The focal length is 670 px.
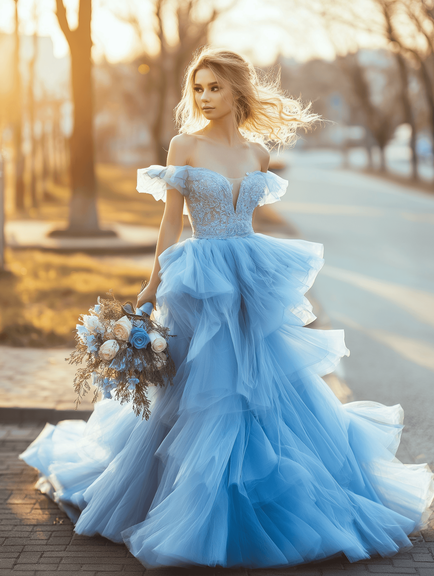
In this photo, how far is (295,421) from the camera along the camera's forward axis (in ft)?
11.0

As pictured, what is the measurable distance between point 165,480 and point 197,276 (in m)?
1.00

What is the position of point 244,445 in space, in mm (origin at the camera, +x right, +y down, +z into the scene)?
(133, 748, 3172)

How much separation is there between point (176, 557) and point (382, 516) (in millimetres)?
1095

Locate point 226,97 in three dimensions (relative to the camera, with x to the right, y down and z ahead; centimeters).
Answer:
(5, -101, 352)

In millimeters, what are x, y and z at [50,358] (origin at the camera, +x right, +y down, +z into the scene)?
(-1666, 702, 6695)

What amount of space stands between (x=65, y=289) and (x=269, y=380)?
6673 mm

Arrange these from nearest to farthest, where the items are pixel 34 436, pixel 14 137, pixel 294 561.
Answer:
pixel 294 561 < pixel 34 436 < pixel 14 137

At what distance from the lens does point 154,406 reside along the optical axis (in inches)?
136

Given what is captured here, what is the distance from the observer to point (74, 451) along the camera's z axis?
13.3 feet

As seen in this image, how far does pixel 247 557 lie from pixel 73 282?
7.48 m

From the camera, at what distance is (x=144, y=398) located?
3.23 meters

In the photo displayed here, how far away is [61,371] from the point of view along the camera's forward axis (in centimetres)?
621

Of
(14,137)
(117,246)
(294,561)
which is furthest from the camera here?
(14,137)

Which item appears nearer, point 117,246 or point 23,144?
point 117,246

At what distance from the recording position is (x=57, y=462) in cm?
401

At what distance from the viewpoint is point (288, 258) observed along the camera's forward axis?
354 centimetres

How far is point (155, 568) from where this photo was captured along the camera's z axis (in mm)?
3121

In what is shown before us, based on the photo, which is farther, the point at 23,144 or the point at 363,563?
the point at 23,144

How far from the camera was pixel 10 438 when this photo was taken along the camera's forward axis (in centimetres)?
480

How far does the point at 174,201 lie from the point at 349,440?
1.58m

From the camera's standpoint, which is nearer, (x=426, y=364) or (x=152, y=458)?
(x=152, y=458)

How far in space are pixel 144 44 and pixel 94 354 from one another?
94.6ft
